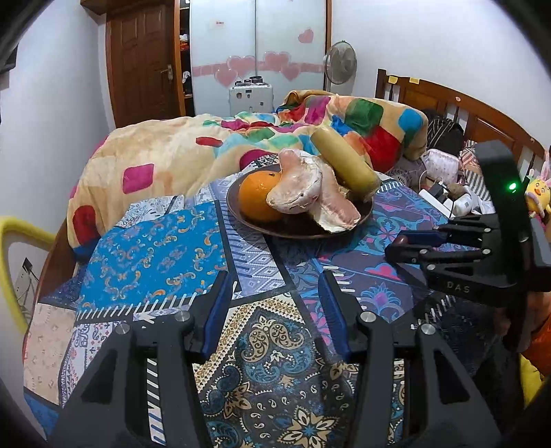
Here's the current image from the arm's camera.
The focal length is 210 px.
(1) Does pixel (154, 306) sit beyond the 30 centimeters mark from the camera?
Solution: no
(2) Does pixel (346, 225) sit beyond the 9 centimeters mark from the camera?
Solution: yes
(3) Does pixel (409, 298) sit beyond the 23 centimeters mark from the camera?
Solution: no
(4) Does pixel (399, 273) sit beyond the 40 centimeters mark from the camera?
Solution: no
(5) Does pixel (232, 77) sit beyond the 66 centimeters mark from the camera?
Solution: yes
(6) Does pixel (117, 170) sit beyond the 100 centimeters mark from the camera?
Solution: no
